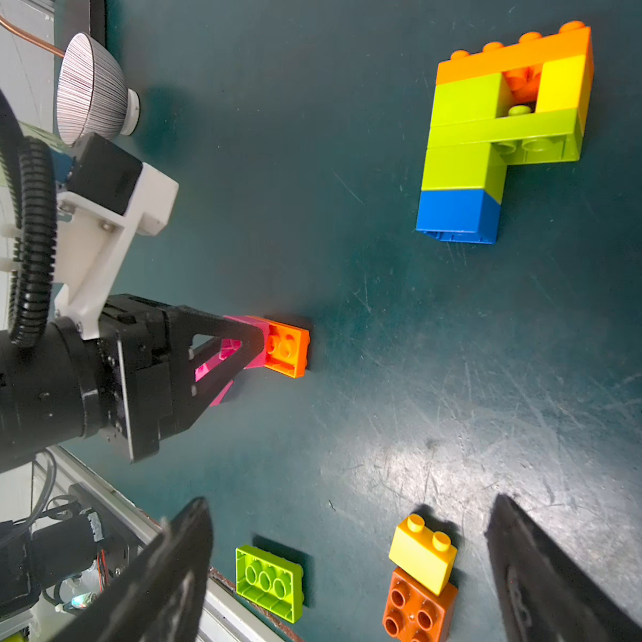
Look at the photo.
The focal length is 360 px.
What advance is still needed to bring the fingertips level with the lime oblong brick located at x=269, y=580, in centimetres?
9.6 centimeters
In the wrist camera image, what side-to-side and up-down translation aligns the tool tip with the lime oblong brick located at x=269, y=580, in centimetres?
Left: 5.8 centimeters, then down: 20.2 centimeters
